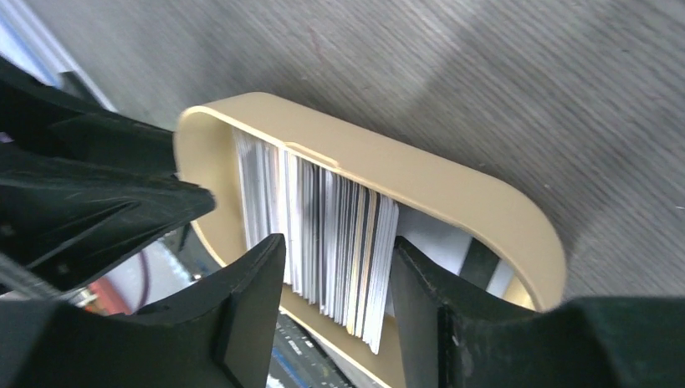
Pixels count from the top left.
(1) Please report the distance between the lens and the point at (148,99). Use inches. Roughly is fine.
Solution: 11 inches
(2) Less than 6 inches from the camera: is that where the point at (210,375) is? Yes or no?
Solution: Yes
(3) How far into the scene is the point at (229,365), counting from the camera? Use inches. Roughly is fine.
Solution: 3 inches
(4) Please report the distance between the lens and the point at (488,342). Use inches. Roughly is fine.
Solution: 2 inches
(5) Distance from the point at (675,233) to the point at (148,99)? Use inches. Roughly is fine.
Solution: 12 inches
(6) From the camera's point of view, is the point at (517,214) or the point at (273,353) farther away?
Solution: The point at (273,353)
